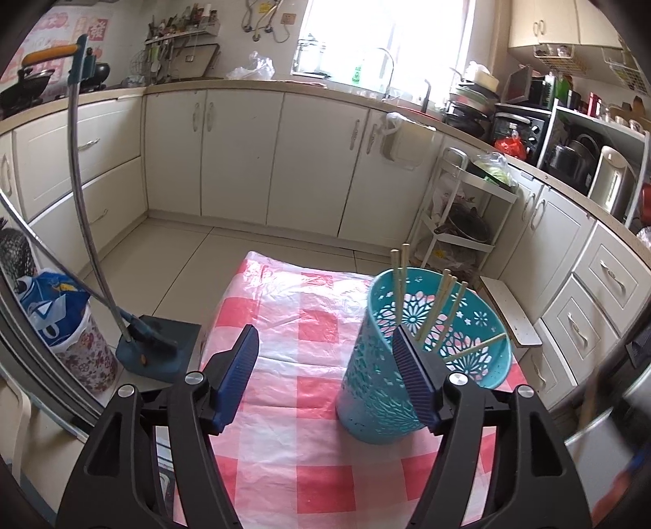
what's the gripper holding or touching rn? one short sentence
The gripper looks empty, with its jaws open in front of the teal basket.
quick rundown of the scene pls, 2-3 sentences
It's a kitchen seen through a wide-angle lens, with cream cabinets and drawers running under a long counter and a bright window behind. In front is a surface covered with a pink-and-white checked cloth, with a teal perforated basket holding several sticks. A long-handled dustpan and a patterned bin with a blue bag are on the left.
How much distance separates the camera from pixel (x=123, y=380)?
517 millimetres
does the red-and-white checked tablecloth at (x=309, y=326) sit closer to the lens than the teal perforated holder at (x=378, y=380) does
No
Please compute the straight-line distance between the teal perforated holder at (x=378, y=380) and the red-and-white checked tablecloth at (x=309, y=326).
190 millimetres
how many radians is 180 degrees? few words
Pi radians, about 3.14
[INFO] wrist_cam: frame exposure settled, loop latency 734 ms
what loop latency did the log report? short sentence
The log reported a loop latency of 734 ms.
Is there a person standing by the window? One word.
No
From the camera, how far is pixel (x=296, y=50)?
1130 millimetres
